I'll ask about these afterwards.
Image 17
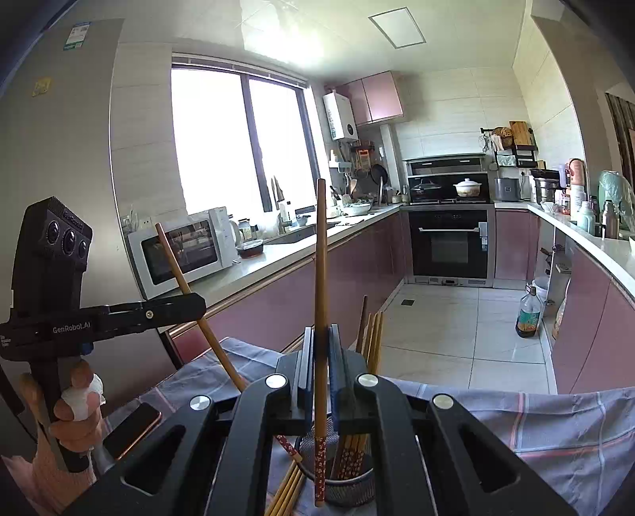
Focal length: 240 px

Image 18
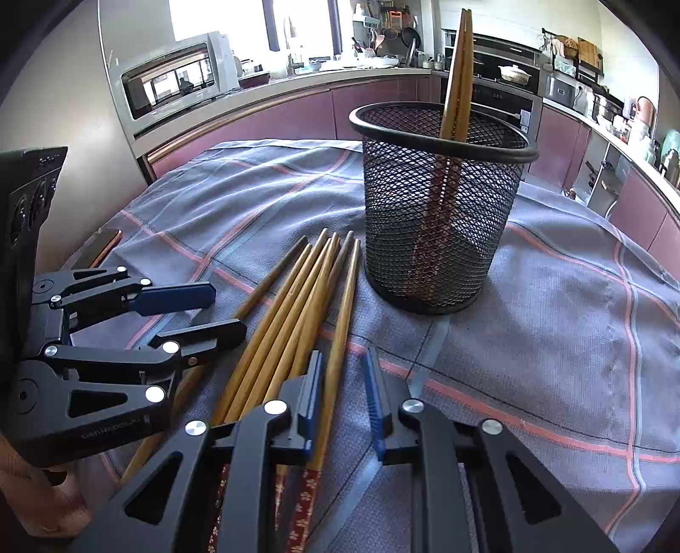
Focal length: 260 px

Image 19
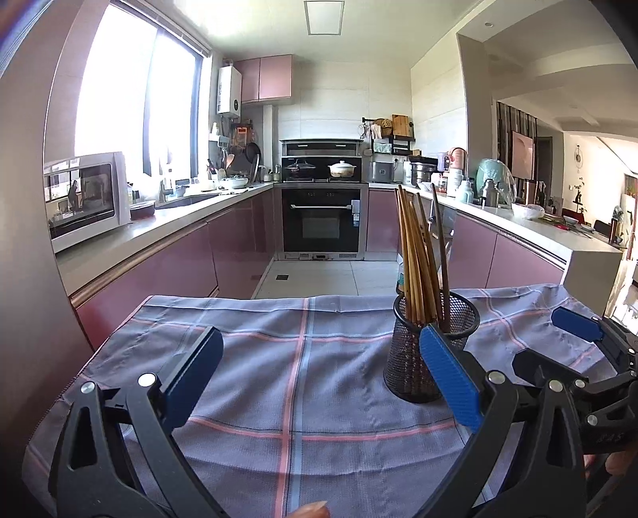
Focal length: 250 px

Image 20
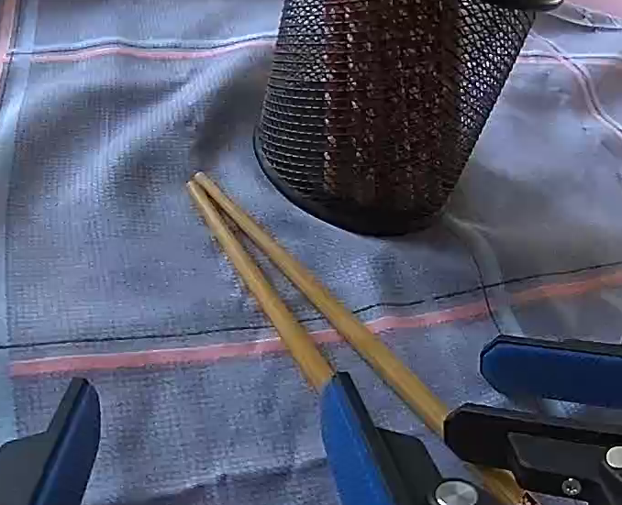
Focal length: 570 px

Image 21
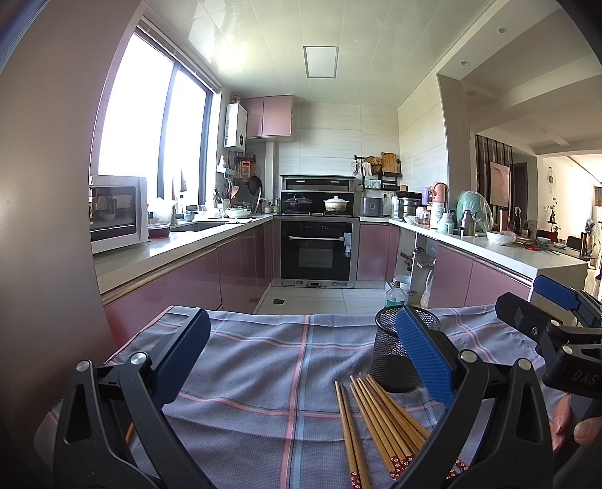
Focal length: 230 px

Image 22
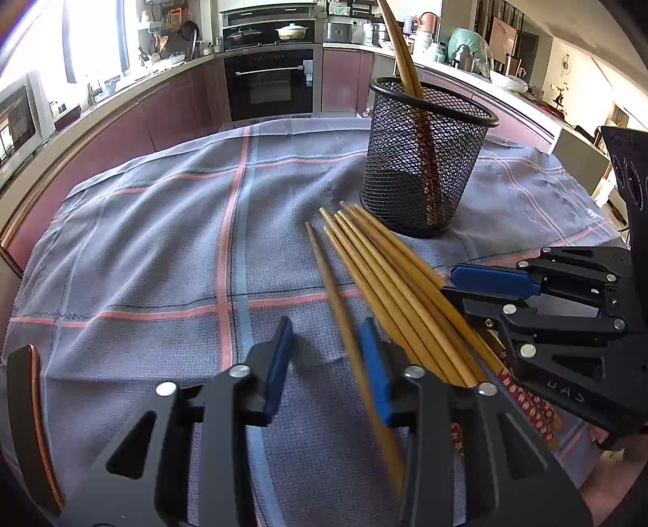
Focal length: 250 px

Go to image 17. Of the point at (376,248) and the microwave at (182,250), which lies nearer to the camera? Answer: the microwave at (182,250)
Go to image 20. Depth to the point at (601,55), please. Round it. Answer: 0.4 m
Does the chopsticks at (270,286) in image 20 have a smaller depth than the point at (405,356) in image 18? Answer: nope
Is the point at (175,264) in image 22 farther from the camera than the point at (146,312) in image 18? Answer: yep
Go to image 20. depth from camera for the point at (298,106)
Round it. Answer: 0.2 m
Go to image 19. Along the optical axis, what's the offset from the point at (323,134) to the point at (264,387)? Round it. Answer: -2.3 m
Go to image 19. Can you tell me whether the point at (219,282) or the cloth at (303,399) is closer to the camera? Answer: the cloth at (303,399)
